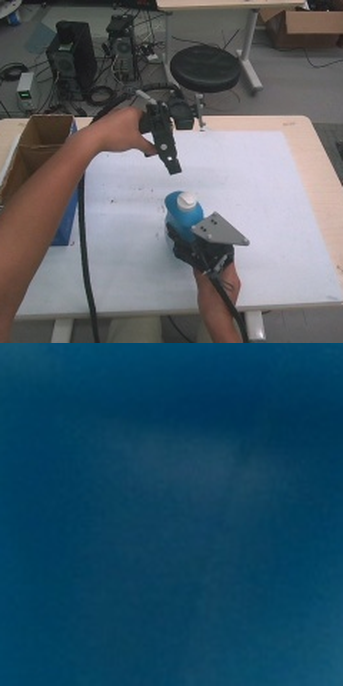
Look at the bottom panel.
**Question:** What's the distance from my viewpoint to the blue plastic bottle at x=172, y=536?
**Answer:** About 1.7 in from the camera.

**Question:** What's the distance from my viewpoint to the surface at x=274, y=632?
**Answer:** About 2.0 in from the camera.

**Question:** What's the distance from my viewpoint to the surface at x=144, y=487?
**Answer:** About 1.6 in from the camera.

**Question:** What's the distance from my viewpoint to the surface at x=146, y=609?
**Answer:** About 1.9 in from the camera.

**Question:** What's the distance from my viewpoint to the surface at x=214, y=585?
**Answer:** About 1.8 in from the camera.

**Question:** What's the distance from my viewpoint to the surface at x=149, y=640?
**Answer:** About 1.9 in from the camera.

